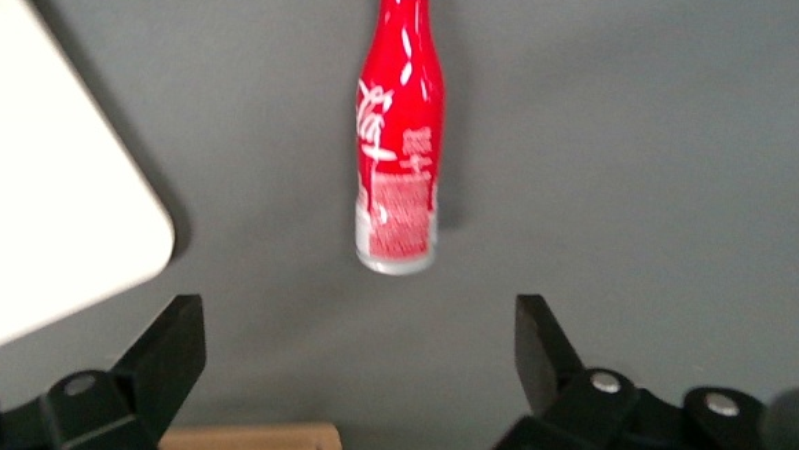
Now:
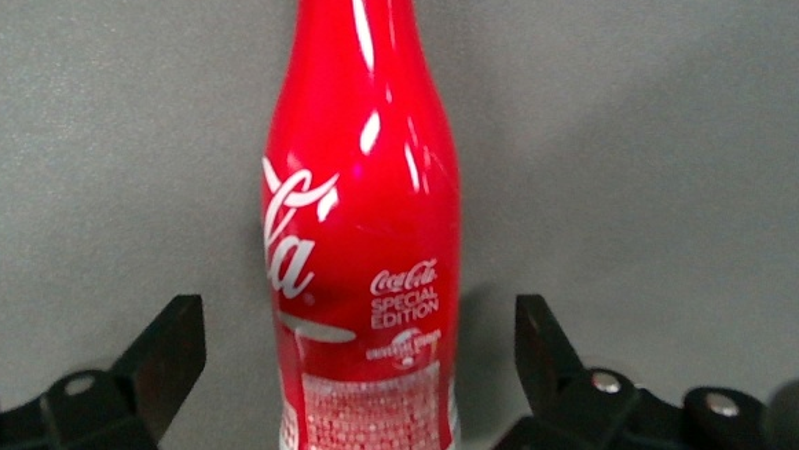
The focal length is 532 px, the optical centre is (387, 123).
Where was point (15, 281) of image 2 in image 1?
[233, 130]
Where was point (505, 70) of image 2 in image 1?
[471, 43]
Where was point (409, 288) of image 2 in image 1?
[419, 139]
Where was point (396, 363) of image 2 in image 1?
[412, 170]
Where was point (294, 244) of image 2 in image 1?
[373, 118]
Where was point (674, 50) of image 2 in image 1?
[557, 38]
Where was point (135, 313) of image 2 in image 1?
[287, 149]
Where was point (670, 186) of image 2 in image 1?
[550, 105]
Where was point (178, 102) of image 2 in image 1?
[314, 50]
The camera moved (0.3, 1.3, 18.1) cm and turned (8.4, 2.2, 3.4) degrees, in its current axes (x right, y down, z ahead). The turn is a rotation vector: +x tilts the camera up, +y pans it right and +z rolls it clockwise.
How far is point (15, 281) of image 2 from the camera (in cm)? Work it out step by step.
Match in image 1: (233, 130)
Lens distortion: small
With the camera's turn undone = (233, 130) rotated by (-8.4, -2.2, -3.4) degrees = (211, 219)
Disparity in x = 211 − 15 = 196 px
Pixels from centre = 211 − 387 = -176 px
Depth = (focal length × move right − pixels from centre × move ahead) / disparity = (532 × 0.3 − (-176) × 18.1) / 196 = (159.6 − (-3185.6)) / 196 = 3345.2 / 196 = 17.1 cm
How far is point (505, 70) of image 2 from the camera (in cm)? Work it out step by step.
Match in image 1: (471, 43)
Lens distortion: small
With the camera's turn undone = (471, 43) rotated by (-8.4, -2.2, -3.4) degrees = (447, 118)
Disparity in x = 447 − 505 = -58 px
Pixels from centre = 447 − 387 = 60 px
Depth = (focal length × move right − pixels from centre × move ahead) / disparity = (532 × 0.3 − 60 × 18.1) / (-58) = (159.6 − 1086) / (-58) = -926.4 / (-58) = 16.0 cm
